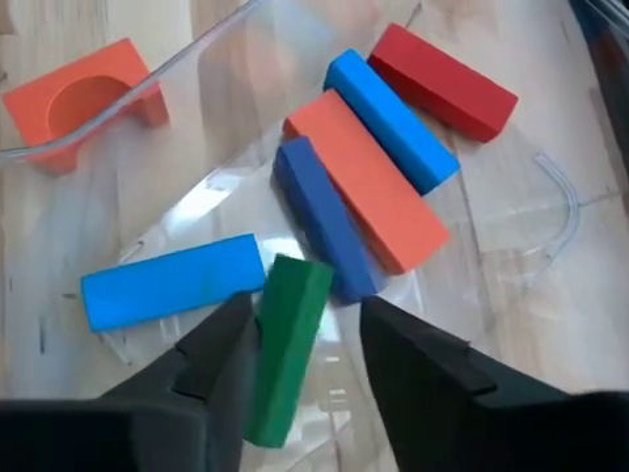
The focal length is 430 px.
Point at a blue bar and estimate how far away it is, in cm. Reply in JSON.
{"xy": [182, 281], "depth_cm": 18.4}
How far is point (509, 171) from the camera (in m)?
0.227
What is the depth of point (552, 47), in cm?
24.8
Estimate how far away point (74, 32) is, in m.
0.226
